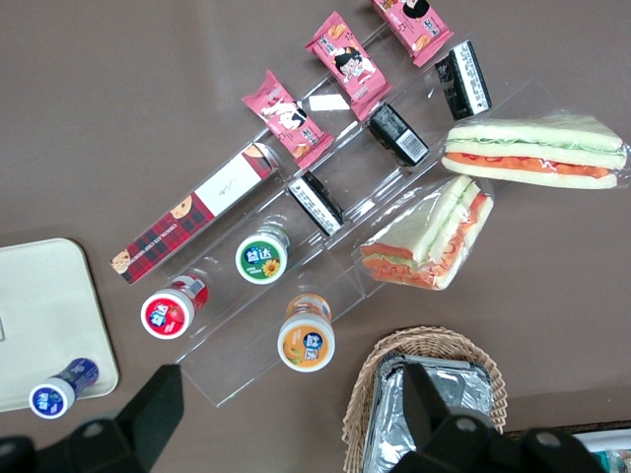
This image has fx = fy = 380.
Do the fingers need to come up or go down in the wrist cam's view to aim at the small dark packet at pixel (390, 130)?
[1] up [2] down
[1] up

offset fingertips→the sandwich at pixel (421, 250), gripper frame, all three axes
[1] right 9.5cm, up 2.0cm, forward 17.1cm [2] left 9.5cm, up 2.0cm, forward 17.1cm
[1] right 9.5cm, up 2.0cm, forward 17.1cm

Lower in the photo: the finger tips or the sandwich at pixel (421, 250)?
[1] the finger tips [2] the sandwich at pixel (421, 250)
[1] the finger tips

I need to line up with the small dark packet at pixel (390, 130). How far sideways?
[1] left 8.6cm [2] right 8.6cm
[2] right 8.6cm

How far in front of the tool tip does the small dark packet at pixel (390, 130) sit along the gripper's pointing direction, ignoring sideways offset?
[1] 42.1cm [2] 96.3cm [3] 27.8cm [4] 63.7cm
[3] 27.8cm

